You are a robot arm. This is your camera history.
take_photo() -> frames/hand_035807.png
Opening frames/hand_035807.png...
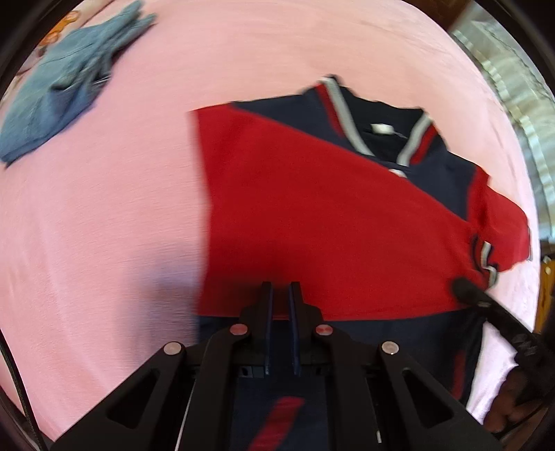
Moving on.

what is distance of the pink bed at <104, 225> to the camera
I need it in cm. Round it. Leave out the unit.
13
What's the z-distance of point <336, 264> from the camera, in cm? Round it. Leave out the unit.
15
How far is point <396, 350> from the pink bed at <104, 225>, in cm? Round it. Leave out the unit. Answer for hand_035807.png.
20
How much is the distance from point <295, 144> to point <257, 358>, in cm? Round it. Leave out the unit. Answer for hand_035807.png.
14
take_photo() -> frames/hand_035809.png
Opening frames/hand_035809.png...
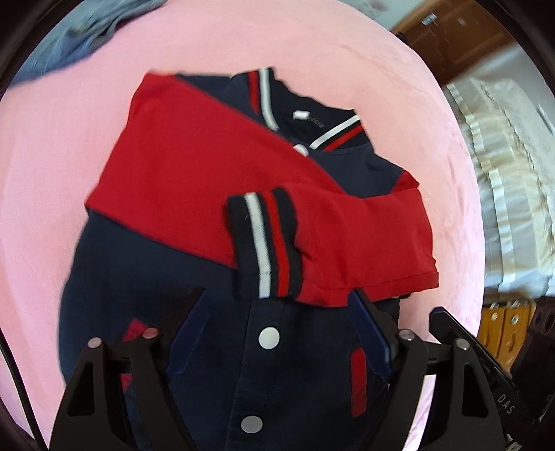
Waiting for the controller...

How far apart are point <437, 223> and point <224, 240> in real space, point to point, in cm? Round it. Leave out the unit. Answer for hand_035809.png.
35
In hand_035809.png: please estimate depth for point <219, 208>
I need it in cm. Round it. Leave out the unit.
15
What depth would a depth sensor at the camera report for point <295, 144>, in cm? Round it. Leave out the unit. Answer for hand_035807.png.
15
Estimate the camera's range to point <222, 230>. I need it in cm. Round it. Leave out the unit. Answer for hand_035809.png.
15
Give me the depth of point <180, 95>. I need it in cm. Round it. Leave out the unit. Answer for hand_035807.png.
16
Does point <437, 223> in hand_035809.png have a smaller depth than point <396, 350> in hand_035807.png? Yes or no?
no
